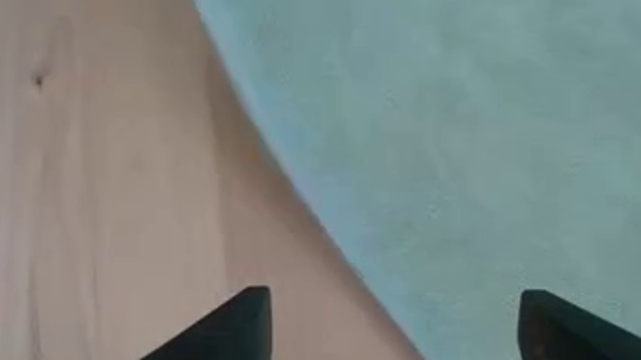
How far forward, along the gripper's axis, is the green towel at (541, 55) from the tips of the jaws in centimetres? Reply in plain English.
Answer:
The green towel: 19.3 centimeters.
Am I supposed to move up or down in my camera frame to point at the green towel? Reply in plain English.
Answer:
Nudge it up.
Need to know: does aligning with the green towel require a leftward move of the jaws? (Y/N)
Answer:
N
